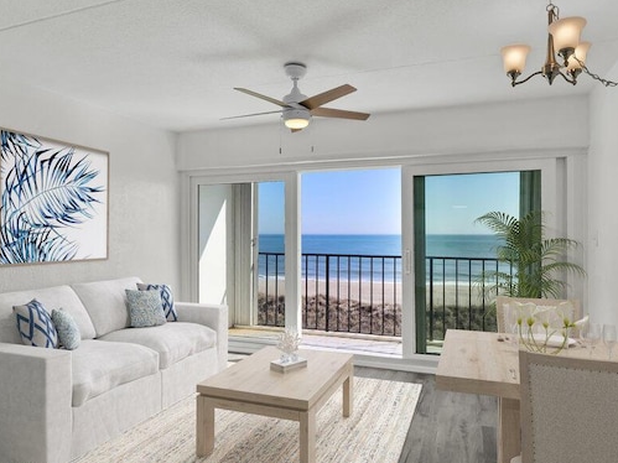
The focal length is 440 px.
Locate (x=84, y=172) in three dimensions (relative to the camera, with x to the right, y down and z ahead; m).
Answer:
(-2.01, -0.53, 4.02)

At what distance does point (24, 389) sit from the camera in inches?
97.1

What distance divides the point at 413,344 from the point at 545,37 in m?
2.91

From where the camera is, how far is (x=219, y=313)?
13.2 feet

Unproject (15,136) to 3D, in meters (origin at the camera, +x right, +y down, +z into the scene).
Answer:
(-2.25, -0.73, 3.46)

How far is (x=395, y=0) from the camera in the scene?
2174 mm

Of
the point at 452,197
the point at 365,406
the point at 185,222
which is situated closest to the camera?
the point at 365,406

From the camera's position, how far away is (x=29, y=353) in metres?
2.52

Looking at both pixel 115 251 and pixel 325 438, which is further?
pixel 115 251

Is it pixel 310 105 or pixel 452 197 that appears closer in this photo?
pixel 310 105

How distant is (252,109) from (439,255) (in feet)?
7.59

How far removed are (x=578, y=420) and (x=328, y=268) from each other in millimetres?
4597

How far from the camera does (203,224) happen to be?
17.5 feet

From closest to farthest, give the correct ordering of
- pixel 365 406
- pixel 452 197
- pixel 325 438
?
1. pixel 325 438
2. pixel 365 406
3. pixel 452 197

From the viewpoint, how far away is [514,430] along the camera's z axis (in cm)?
192

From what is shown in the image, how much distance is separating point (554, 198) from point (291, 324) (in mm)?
2892

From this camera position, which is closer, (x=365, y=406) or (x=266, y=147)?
(x=365, y=406)

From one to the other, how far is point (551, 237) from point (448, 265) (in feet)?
3.10

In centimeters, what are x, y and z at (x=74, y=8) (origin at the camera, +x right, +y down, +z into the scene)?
(-120, -115, 231)

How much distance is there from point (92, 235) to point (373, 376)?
9.54 ft

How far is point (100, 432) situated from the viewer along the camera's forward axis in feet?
9.12

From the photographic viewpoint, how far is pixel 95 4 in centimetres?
227

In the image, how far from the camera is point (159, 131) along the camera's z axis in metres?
4.97
